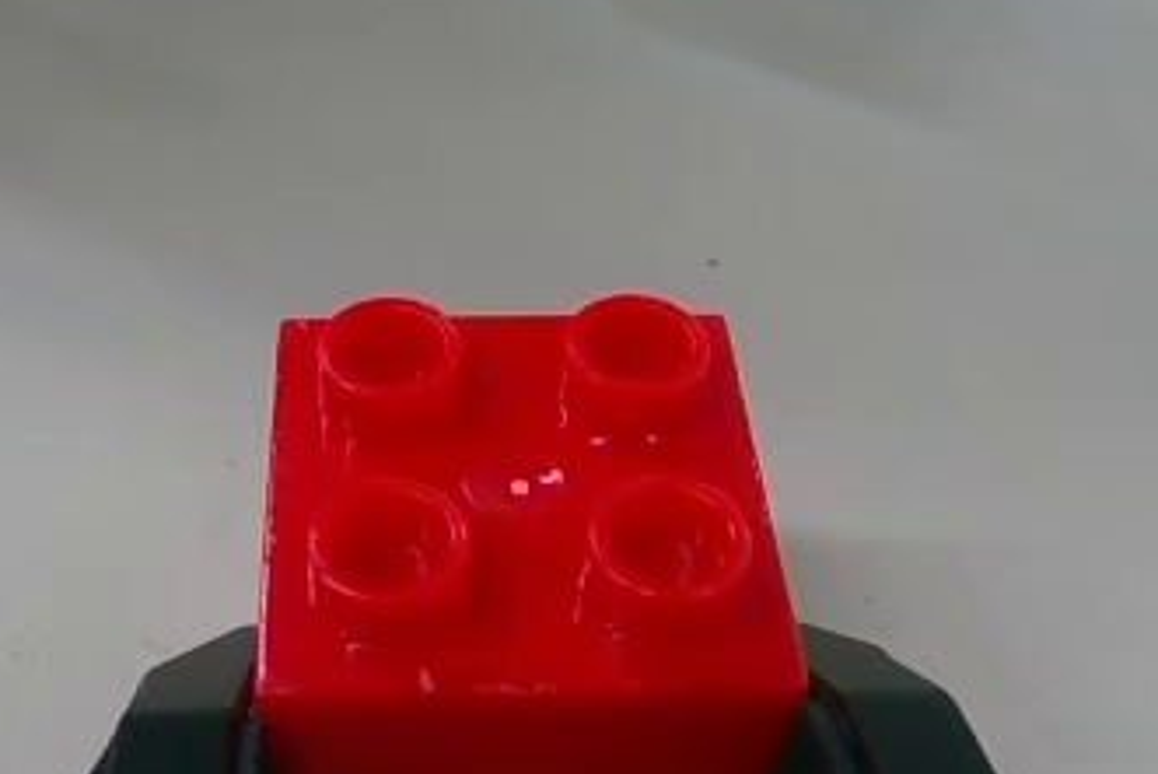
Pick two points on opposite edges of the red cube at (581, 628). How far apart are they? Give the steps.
True size: about 3.0 cm
Opposite edges: (264, 628), (795, 628)
Size in the image = 795 - 264 = 531 px
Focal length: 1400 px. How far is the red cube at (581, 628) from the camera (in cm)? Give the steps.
Depth = focal length * true size / size in the image = 1400 * 3.0 / 531 = 7.9 cm
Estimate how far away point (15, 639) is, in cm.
11.6
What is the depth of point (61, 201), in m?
0.15
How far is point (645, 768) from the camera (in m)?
0.08
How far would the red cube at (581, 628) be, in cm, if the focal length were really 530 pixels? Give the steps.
Depth = focal length * true size / size in the image = 530 * 3.0 / 531 = 3.0 cm
